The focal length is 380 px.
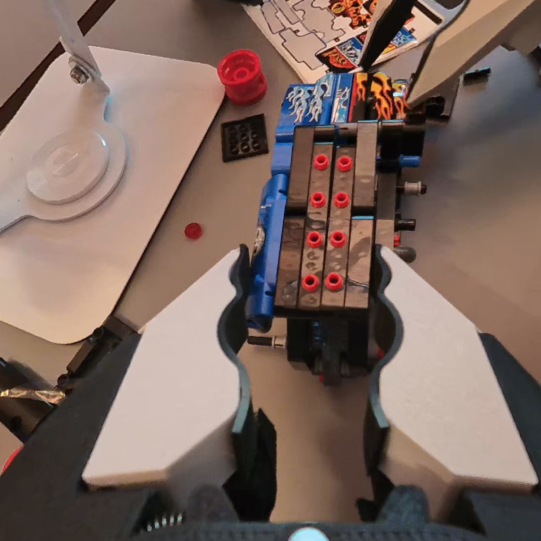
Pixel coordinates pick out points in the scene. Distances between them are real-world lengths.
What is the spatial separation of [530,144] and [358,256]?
0.562 ft

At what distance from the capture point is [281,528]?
0.050 m

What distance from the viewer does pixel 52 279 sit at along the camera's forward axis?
0.883ft

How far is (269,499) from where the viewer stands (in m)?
0.183

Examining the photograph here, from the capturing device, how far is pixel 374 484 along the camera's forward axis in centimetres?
17.4

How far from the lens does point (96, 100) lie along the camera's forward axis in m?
0.318

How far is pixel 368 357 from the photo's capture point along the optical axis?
5.83 inches

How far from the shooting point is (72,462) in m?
0.066

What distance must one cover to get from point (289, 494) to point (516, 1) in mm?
235

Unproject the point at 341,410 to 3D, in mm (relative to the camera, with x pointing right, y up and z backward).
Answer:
(38, -74, -192)

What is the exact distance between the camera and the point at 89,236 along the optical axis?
0.902 ft

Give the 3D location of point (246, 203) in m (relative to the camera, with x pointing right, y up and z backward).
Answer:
(-0.014, 0.044, -0.257)

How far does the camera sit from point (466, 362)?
78mm

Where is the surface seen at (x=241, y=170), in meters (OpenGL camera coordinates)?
(-0.018, 0.068, -0.268)
